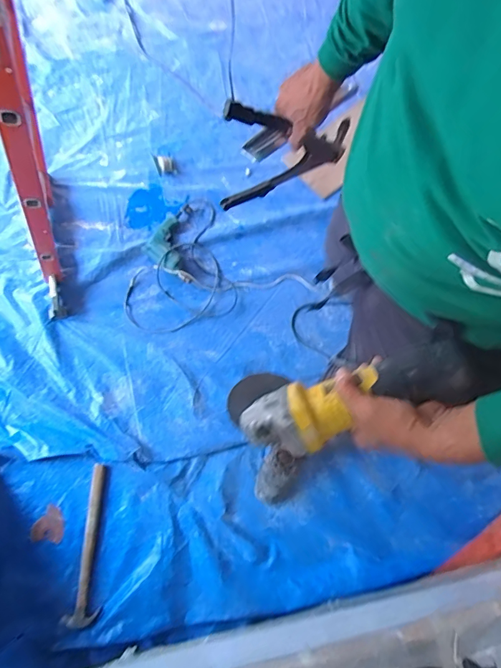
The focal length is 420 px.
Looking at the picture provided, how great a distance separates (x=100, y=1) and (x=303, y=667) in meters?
2.524

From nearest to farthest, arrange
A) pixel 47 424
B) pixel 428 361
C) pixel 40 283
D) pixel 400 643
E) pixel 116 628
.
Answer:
pixel 428 361 < pixel 400 643 < pixel 116 628 < pixel 47 424 < pixel 40 283

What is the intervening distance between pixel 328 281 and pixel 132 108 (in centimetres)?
108.0

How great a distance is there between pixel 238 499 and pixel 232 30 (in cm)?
193.9

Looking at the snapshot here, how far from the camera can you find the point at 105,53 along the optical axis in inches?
71.82

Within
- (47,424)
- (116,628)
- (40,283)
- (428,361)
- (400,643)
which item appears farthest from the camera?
(40,283)

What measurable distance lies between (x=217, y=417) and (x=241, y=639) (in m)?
0.586

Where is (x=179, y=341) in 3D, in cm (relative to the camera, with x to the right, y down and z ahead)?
(-23.7, 2.6, 142.2)

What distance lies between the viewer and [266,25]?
1.864 m

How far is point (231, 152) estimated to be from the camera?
161.1 cm

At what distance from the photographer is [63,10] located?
1933mm

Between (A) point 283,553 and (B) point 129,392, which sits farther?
(B) point 129,392

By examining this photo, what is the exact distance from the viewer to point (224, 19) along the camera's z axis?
191.8 centimetres

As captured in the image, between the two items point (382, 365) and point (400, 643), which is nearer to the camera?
point (382, 365)

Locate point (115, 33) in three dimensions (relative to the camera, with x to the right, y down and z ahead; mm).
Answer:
(-591, -1315, 1857)

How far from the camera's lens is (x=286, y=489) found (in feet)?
4.206

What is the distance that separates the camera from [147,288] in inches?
58.57

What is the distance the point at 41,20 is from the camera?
6.150 ft

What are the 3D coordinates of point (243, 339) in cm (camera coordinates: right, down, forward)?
(-2.4, 2.0, 144.6)

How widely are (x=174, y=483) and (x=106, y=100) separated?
1.515 metres

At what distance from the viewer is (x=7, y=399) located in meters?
1.394

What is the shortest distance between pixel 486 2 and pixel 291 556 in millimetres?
1348

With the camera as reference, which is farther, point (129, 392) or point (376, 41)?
point (129, 392)
